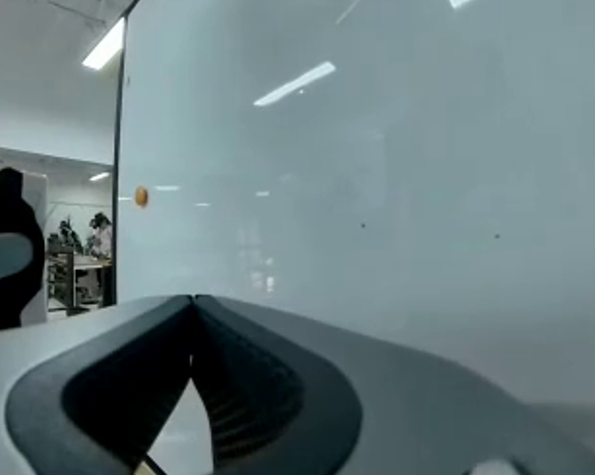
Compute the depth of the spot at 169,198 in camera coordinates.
35.0 cm
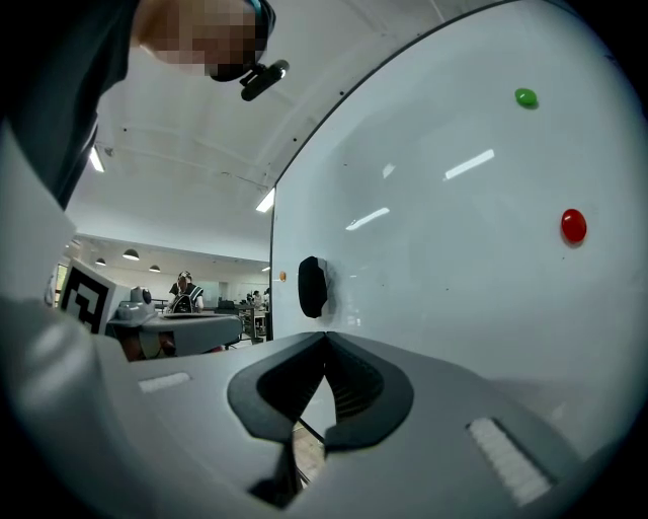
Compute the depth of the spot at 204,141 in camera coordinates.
172.1 cm
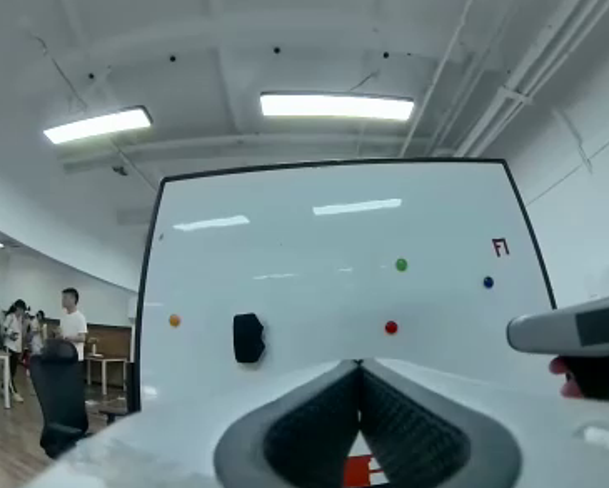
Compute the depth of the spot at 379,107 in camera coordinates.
173.4 cm
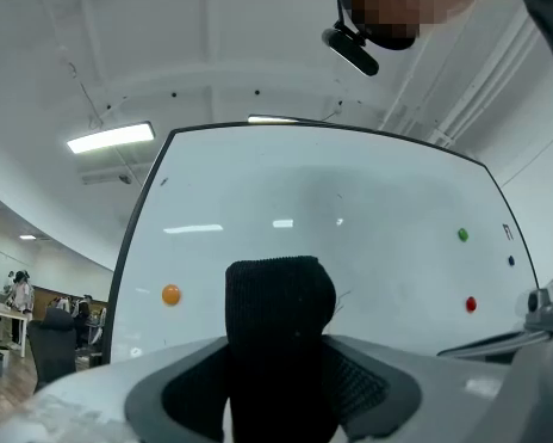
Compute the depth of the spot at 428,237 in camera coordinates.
29.7 cm
